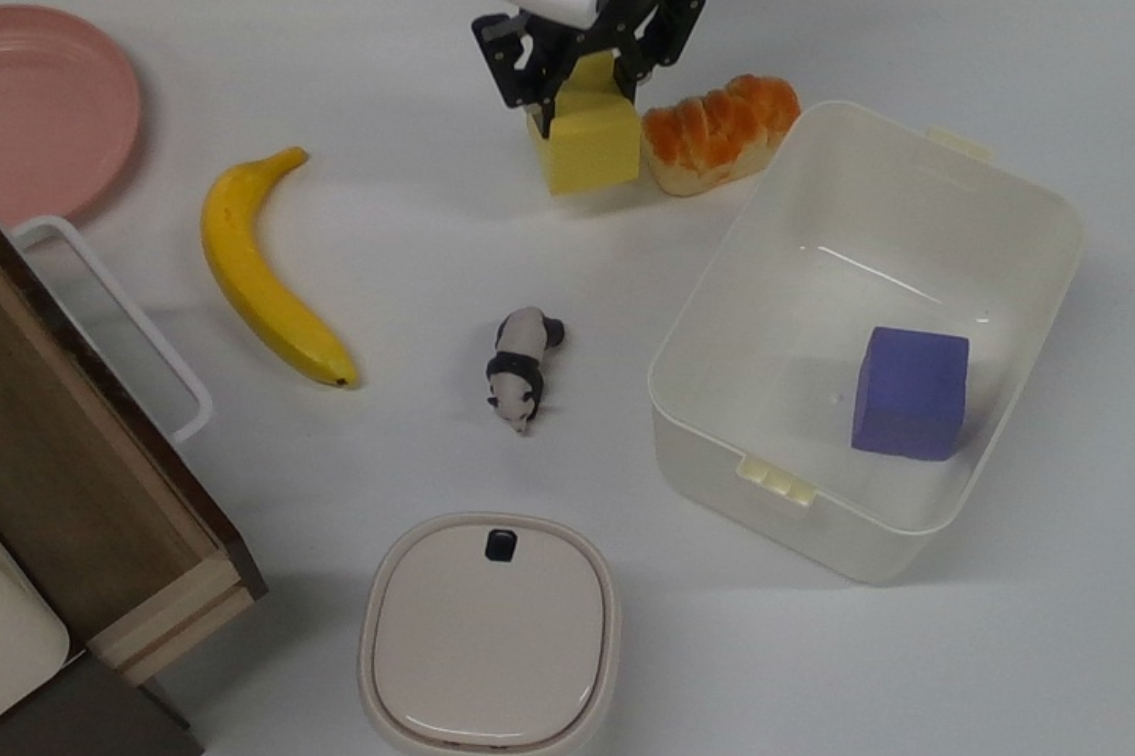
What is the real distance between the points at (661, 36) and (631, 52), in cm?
3.8
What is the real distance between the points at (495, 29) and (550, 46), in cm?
3.5
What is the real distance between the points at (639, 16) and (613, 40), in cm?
2.2
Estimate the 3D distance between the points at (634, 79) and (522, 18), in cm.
10.0
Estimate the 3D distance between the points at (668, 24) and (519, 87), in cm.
10.0
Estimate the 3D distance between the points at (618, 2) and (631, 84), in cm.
11.7
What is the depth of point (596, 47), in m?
0.845
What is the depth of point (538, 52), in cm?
85.1
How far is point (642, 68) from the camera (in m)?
0.879
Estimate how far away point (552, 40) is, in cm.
82.3
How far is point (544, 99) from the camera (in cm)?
86.6
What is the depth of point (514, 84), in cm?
84.2
